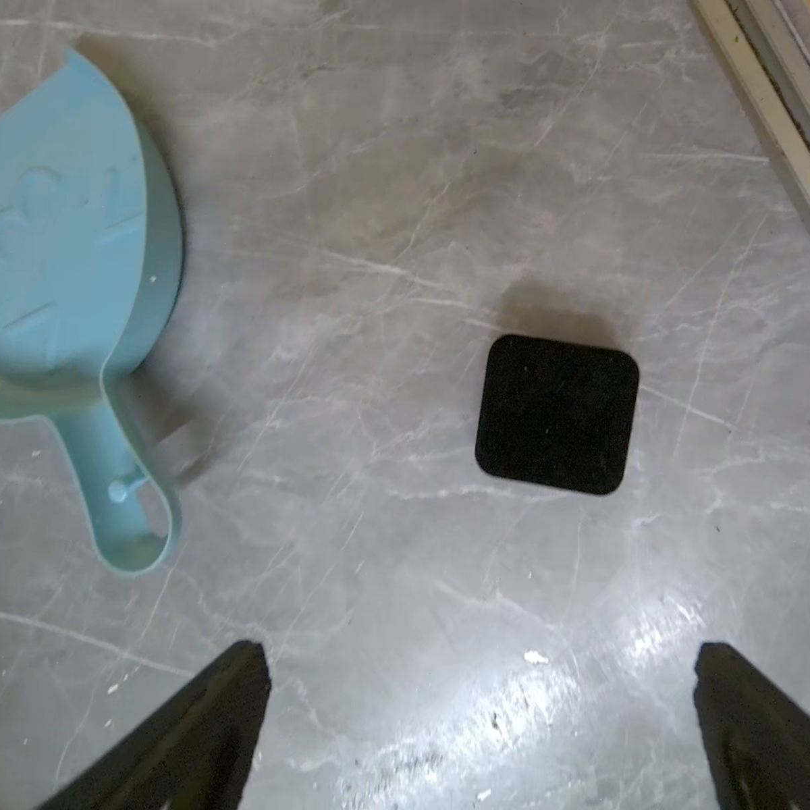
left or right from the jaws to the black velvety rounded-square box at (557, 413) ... right
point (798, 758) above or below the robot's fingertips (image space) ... below
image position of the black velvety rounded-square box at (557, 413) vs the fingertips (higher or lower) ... higher
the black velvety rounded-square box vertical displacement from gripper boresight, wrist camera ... up by 0.8cm
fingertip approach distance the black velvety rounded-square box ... 9.2cm
